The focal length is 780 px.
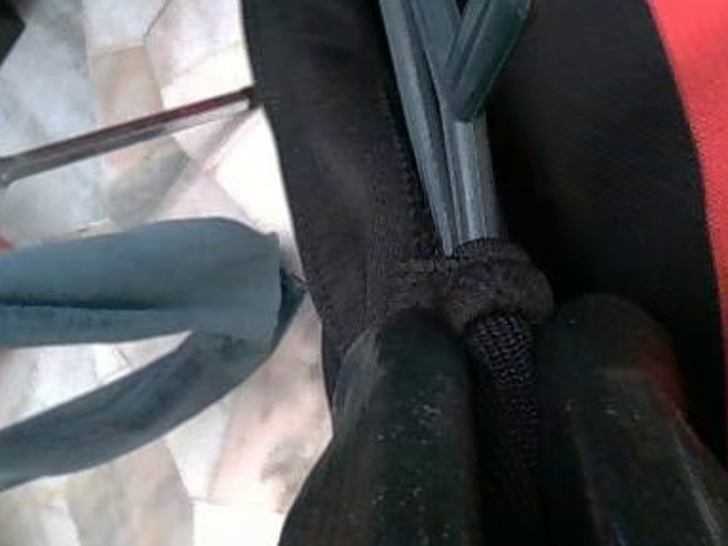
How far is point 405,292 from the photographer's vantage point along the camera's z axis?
0.293 feet

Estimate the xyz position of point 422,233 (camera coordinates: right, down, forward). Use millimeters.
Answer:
(8, -6, 106)

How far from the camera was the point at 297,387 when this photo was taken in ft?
3.064

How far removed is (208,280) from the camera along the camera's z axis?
69.9cm

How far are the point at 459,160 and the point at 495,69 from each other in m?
0.014

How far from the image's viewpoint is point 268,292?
0.810 meters

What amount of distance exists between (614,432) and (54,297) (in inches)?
21.48

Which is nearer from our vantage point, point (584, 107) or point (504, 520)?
point (504, 520)

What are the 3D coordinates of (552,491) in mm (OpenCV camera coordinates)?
(17, 19, 66)

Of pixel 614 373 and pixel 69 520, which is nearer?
pixel 614 373

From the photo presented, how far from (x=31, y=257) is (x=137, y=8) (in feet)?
1.952

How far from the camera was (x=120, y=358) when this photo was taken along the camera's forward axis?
1066 mm

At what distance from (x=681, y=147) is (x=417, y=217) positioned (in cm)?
3.7

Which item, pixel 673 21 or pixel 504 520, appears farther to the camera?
pixel 673 21

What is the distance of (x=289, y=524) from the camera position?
2.56 inches

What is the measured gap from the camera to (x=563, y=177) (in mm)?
103

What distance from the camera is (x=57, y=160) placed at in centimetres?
82.8
